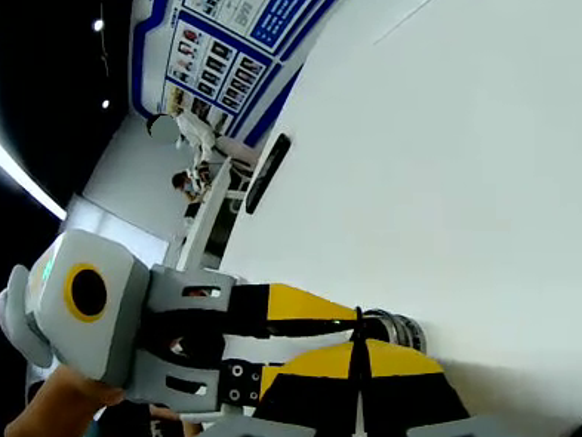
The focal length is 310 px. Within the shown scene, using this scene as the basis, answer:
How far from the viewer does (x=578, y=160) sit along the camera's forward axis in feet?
0.27

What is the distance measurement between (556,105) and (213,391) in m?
0.21

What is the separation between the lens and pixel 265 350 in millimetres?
287

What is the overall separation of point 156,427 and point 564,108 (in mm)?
1003

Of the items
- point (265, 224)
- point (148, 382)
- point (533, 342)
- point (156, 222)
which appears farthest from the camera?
point (156, 222)

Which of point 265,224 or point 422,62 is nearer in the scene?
point 422,62

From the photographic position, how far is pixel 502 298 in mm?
99

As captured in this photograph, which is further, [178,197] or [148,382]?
[178,197]

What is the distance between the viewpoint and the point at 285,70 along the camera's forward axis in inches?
101.01

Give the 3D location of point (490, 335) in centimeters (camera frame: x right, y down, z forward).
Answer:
(7.4, 4.8, 9.8)

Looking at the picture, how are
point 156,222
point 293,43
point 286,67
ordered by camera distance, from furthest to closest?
point 156,222 → point 286,67 → point 293,43

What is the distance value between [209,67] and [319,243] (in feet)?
9.96

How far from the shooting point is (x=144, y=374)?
14.2 centimetres

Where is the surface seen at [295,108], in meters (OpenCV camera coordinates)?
(0.004, -0.238, 0.659)

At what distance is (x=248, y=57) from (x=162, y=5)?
3.333ft

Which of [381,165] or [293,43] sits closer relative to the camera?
[381,165]

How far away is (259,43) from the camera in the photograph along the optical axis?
2374mm

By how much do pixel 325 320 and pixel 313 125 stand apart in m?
0.37

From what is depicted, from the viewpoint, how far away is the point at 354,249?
21.8 centimetres

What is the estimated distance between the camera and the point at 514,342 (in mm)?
87

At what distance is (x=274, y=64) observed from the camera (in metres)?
2.54

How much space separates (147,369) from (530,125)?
0.759 ft

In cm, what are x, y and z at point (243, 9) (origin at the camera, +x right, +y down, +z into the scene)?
(-46.6, -162.6, 209.3)
